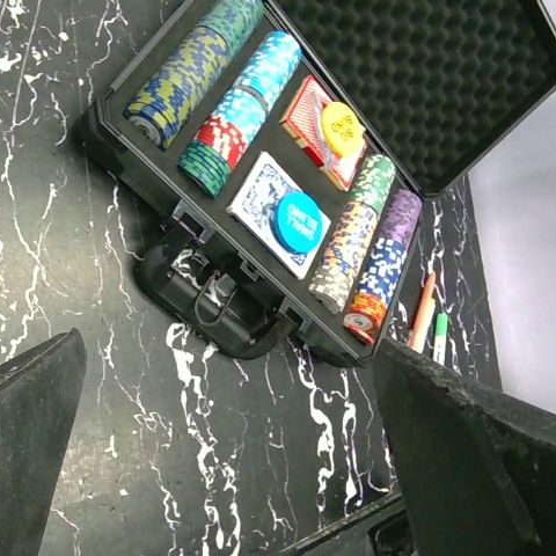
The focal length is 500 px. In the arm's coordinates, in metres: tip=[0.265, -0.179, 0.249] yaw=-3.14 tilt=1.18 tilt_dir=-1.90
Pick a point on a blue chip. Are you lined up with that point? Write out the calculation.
Blue chip: at (297, 220)
Going straight down, the gripper lands at: (12, 360)
Error right in the image ≈ 0.187 m
Error up in the image ≈ 0.114 m
Image right, in the arm's axes = (cos(yaw), sin(yaw)) = (cos(-3.14), sin(-3.14)) = (-1.000, -0.002)
Image up, in the arm's axes = (-sin(yaw), cos(yaw)) = (0.002, -1.000)
Move = error right × image right + error up × image up = 0.187 × (-1.000, -0.002) + 0.114 × (0.002, -1.000) = (-0.187, -0.114) m
New position = tip + move = (0.265, -0.179) + (-0.187, -0.114) = (0.078, -0.293) m
Length of the move = √((-0.187)² + (-0.114)²) = 0.219 m
Lined up (within 0.02 m)? 0.219 ≥ 0.02, so no
